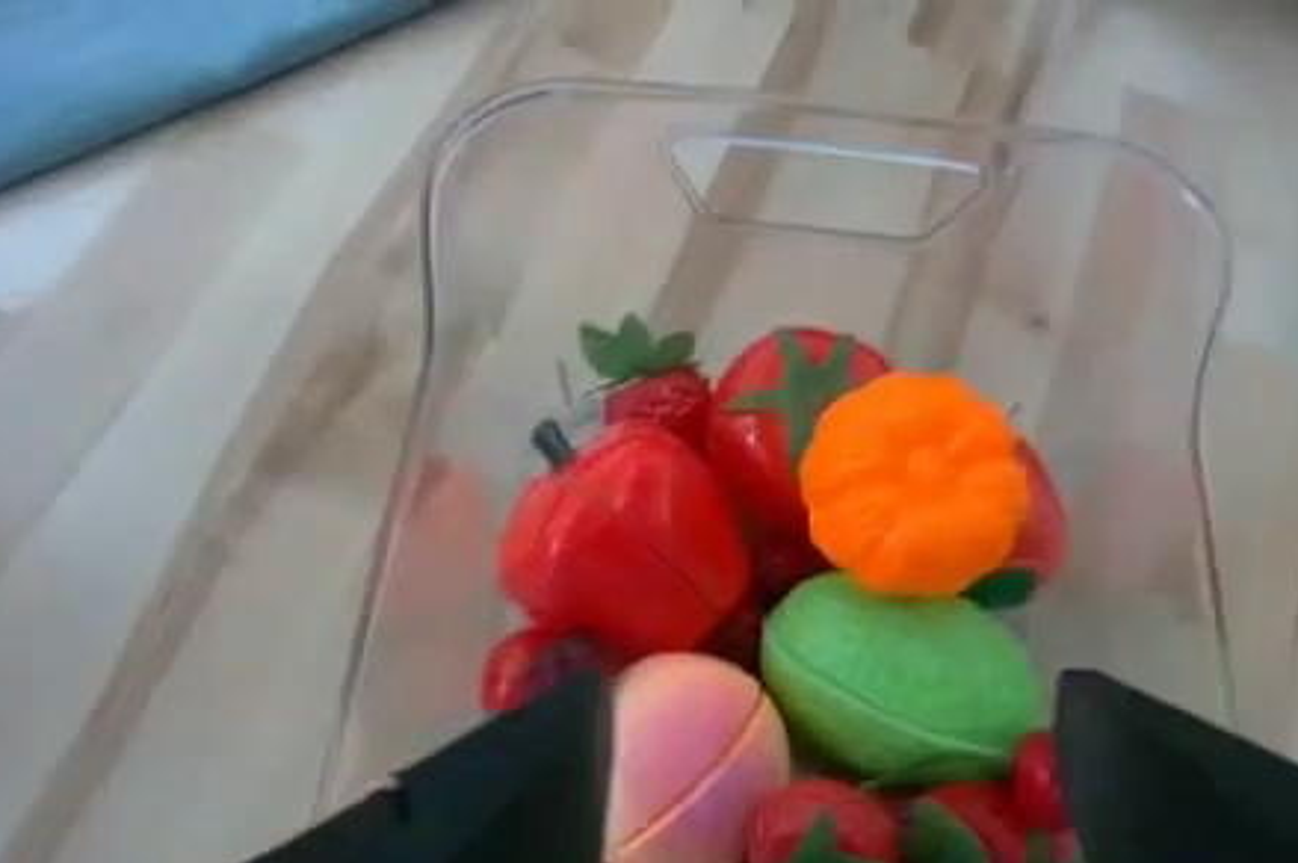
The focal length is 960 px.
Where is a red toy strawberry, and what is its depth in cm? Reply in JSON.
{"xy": [660, 385], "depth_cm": 26.3}
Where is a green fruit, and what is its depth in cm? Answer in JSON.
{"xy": [903, 681], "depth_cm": 21.6}
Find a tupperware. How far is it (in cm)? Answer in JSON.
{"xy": [1009, 249], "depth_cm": 33.3}
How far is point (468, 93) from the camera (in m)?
0.34
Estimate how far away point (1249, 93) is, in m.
0.37
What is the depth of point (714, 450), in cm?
25.2
